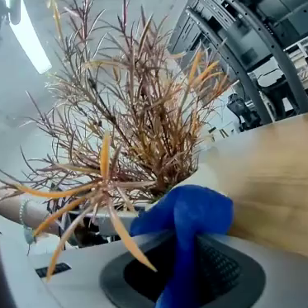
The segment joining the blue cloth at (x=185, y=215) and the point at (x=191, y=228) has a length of 1.2cm.
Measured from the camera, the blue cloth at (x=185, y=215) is 9.4cm away.
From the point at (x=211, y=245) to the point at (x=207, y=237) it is 1.1cm.
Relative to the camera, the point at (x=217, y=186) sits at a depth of 22.1cm.
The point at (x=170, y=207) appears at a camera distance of 10.3cm.
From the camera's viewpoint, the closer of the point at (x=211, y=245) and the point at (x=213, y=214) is the point at (x=211, y=245).
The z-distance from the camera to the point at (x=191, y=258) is 7.9cm.
